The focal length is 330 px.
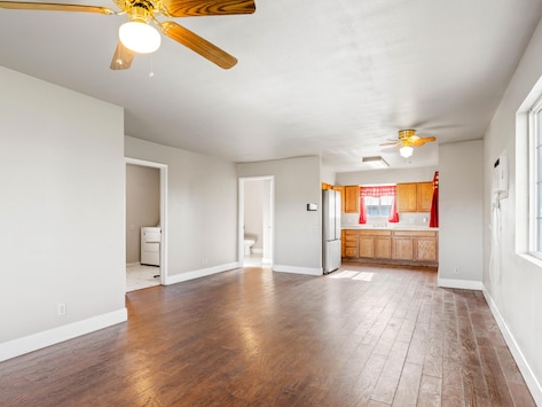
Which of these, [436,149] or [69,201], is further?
[436,149]

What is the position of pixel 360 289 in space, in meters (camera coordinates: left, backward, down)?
(-1.50, -5.55, 1.46)

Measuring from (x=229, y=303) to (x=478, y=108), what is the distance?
3959mm

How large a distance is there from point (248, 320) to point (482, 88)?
3491 mm

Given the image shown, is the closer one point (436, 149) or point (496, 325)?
point (496, 325)

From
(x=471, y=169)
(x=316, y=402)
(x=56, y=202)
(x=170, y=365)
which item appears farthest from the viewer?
(x=471, y=169)

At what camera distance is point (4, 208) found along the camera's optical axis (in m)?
2.74

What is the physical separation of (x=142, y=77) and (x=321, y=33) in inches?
66.1

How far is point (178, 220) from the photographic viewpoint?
6.05 metres

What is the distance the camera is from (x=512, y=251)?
3119 millimetres

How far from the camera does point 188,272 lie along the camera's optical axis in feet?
20.5

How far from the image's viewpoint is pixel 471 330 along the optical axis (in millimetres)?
3576

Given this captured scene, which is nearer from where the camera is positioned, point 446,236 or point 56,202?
point 56,202

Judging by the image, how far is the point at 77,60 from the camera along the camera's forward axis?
2679mm

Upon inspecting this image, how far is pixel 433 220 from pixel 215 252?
486 cm

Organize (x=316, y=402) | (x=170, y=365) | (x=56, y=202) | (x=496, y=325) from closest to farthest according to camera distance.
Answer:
1. (x=316, y=402)
2. (x=170, y=365)
3. (x=56, y=202)
4. (x=496, y=325)

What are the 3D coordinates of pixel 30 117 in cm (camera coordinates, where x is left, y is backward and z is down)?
(225, -297, -80)

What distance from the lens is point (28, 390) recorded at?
224cm

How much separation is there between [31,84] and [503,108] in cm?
471

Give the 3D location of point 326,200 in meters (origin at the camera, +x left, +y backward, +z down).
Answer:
(-1.16, -7.07, -0.06)

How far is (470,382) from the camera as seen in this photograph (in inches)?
97.5

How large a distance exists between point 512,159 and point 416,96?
3.62 ft

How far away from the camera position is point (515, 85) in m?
3.03
